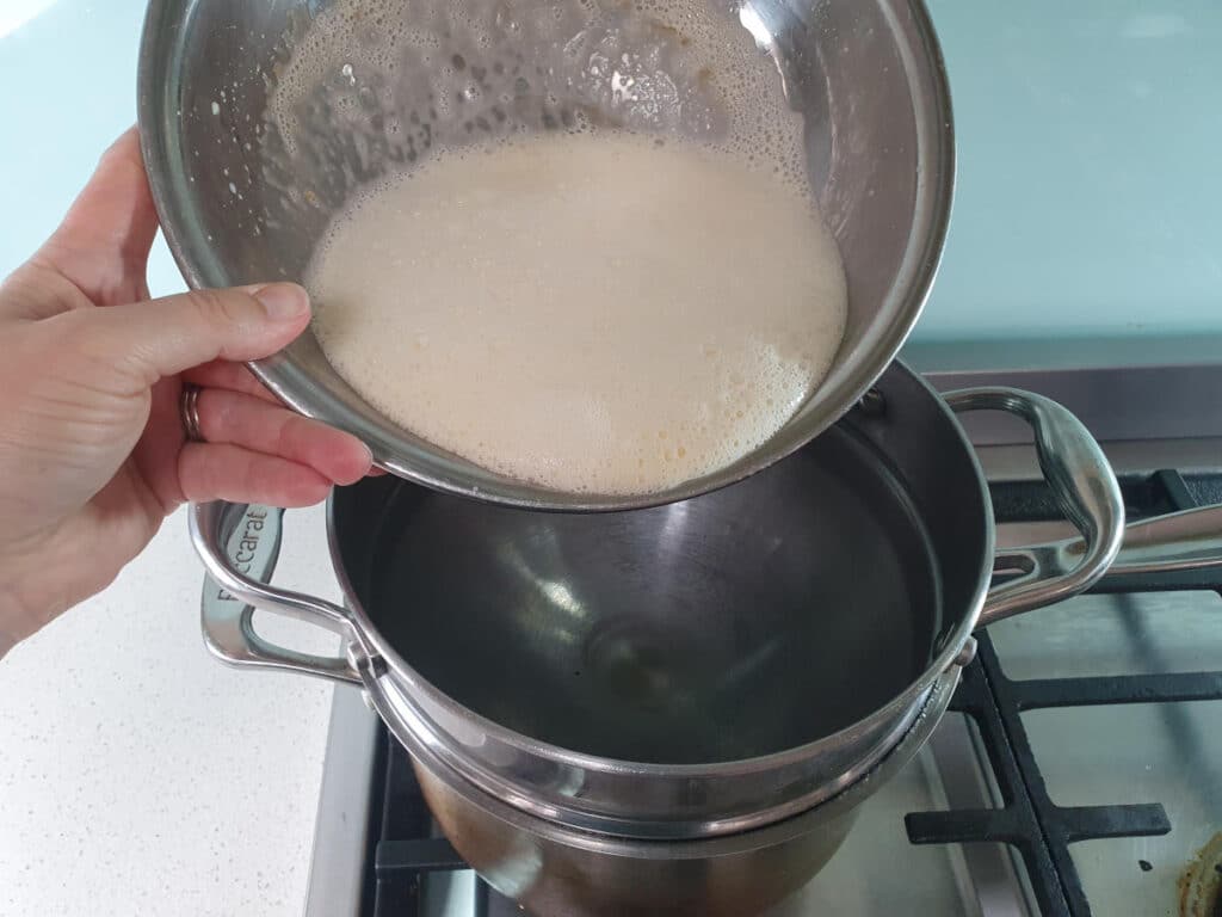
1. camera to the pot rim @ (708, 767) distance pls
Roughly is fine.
380 mm
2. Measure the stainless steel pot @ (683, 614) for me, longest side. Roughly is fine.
352 mm
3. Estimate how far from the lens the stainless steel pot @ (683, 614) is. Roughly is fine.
568 mm
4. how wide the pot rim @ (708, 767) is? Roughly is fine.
177 mm
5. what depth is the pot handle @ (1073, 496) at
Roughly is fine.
453 mm
